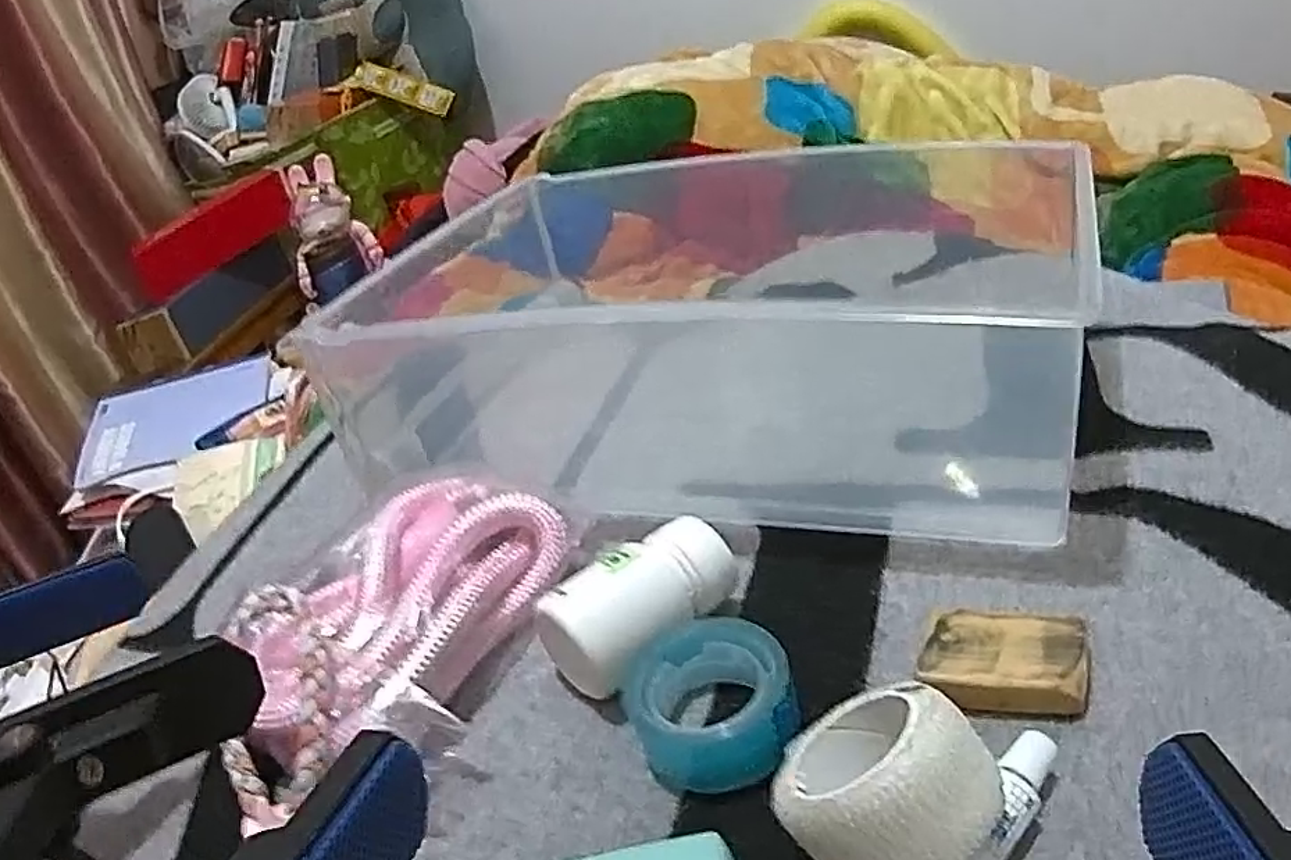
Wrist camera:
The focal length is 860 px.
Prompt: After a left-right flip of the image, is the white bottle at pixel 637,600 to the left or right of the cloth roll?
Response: right

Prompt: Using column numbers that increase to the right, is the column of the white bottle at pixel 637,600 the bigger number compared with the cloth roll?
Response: no

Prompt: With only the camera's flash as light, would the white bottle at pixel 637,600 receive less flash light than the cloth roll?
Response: yes

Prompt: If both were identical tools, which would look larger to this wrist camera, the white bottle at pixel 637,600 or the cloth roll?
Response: the cloth roll

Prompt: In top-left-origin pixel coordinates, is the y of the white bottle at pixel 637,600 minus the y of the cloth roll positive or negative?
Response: negative

